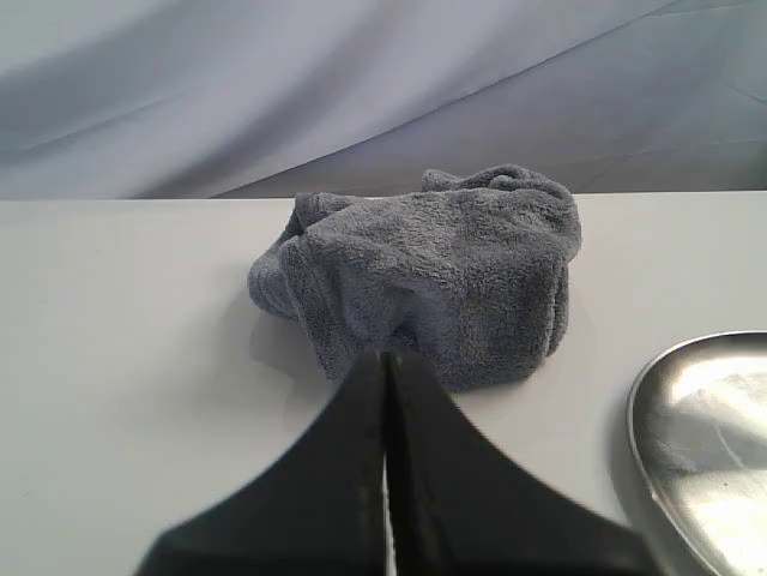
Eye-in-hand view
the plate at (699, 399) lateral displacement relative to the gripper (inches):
8 right
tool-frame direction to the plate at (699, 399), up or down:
down
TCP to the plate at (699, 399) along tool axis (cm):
22
